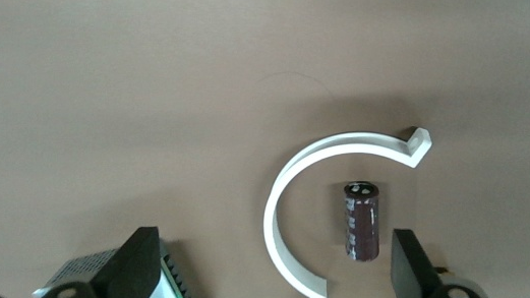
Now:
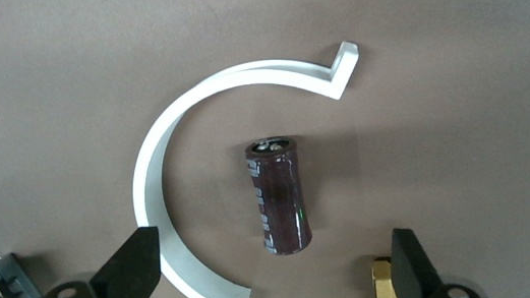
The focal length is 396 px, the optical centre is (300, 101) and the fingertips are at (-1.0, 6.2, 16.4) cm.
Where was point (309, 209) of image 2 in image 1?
[377, 231]
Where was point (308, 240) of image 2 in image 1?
[377, 253]
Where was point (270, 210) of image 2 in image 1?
[358, 232]
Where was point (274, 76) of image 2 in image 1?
[369, 148]
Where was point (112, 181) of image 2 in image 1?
[241, 200]
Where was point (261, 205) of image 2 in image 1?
[352, 228]
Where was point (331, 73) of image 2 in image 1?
[408, 147]
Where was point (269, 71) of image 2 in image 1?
[365, 145]
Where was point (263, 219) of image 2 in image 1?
[352, 237]
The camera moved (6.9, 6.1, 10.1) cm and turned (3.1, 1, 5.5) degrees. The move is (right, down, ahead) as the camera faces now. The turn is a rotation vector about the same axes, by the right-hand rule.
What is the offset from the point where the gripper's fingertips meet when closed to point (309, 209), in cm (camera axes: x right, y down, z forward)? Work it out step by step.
Same point in image 1: (377, 231)
Lens distortion: small
Without the rotation = (377, 231) rotated by (-3.1, -1, -5.5) degrees = (385, 247)
Disparity in x = 385 - 309 = 76 px
Pixels from centre = 385 - 300 = 85 px
Depth = (focal length * move right - pixels from centre * move ahead) / disparity = (396 * 6.9 - 85 * 10.1) / 76 = (2732.4 - 858.5) / 76 = 1873.9 / 76 = 24.7 cm
Right of the camera = (x - centre x) * depth / focal length = (309 - 300) * 24.7 / 396 = 0.6 cm
Down from the camera = (y - centre y) * depth / focal length = (209 - 101) * 24.7 / 396 = 6.7 cm
From the fingertips = (right, down, depth) - fingertips = (0.6, 6.7, 24.7) - (-1.0, 6.2, 16.4) = (1.6, 0.5, 8.3) cm
If I closed now, would that point be between the fingertips? no
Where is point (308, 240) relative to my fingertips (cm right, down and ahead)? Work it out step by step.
Same point in image 1: (377, 253)
Lens distortion: small
Without the rotation = (377, 253) rotated by (-3.1, -1, -5.5) degrees = (387, 270)
Disparity in x = 387 - 308 = 79 px
Pixels from centre = 387 - 300 = 87 px
Depth = (focal length * move right - pixels from centre * move ahead) / disparity = (396 * 6.9 - 87 * 10.1) / 79 = (2732.4 - 878.7) / 79 = 1853.7 / 79 = 23.5 cm
Right of the camera = (x - centre x) * depth / focal length = (308 - 300) * 23.5 / 396 = 0.5 cm
Down from the camera = (y - centre y) * depth / focal length = (240 - 101) * 23.5 / 396 = 8.2 cm
From the fingertips = (right, down, depth) - fingertips = (0.5, 8.2, 23.5) - (-1.0, 6.2, 16.4) = (1.5, 2.0, 7.1) cm
If I closed now, would that point be between the fingertips? no
